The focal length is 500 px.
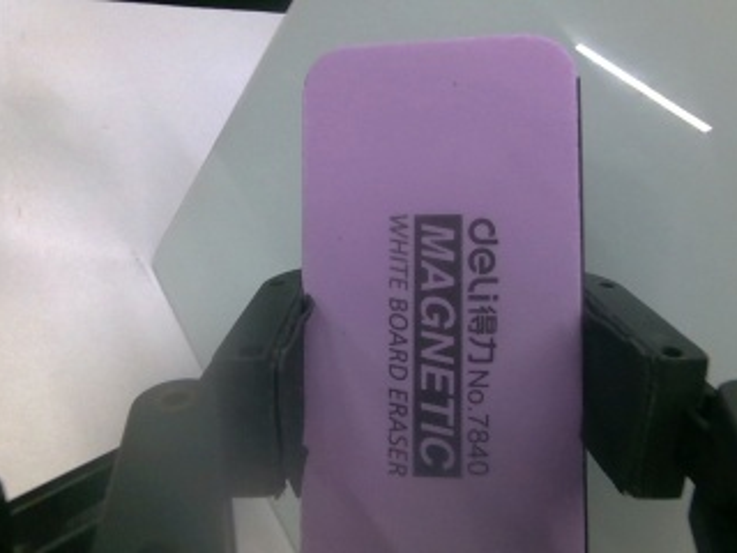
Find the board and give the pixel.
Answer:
(710, 173)

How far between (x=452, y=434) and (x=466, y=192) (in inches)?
1.54

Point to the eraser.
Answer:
(438,300)

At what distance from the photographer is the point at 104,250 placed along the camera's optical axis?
0.811ft

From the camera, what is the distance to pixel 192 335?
0.734 ft

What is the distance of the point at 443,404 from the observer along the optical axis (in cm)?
8.0

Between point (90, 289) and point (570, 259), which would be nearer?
point (570, 259)

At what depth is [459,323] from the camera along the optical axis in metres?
0.080

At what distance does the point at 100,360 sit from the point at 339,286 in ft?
0.543

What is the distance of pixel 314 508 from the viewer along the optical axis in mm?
87

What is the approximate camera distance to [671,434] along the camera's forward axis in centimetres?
6.6

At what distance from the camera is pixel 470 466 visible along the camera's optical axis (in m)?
0.078

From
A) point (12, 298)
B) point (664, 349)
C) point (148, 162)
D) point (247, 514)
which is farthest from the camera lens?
point (148, 162)

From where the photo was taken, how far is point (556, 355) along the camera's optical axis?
7.7 cm

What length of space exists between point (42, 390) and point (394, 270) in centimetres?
17.6

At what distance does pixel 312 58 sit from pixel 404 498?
0.510 ft

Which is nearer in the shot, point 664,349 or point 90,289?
point 664,349

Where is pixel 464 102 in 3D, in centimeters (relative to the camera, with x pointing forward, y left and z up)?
(8.2, -1.6, 2.9)

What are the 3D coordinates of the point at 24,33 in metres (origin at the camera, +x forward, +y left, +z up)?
(0.353, 0.237, 0.168)
